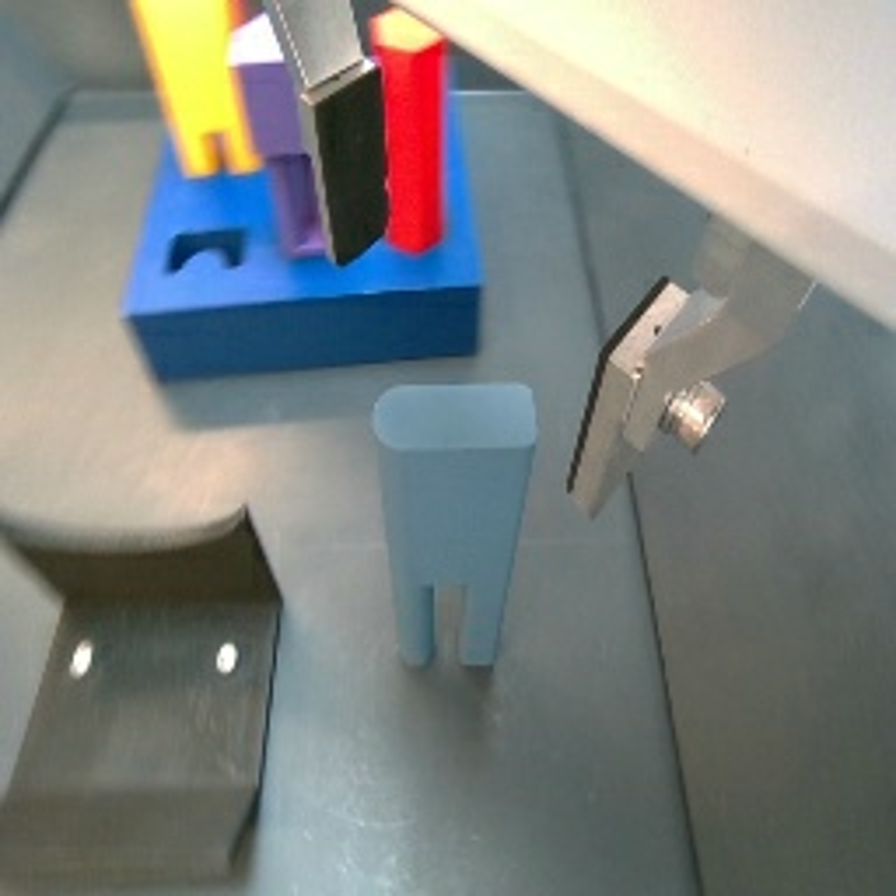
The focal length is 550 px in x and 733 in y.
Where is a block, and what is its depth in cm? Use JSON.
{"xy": [456, 463], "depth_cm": 17.5}
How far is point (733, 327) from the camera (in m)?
0.090
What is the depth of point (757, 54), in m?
0.062
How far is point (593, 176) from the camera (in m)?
0.455
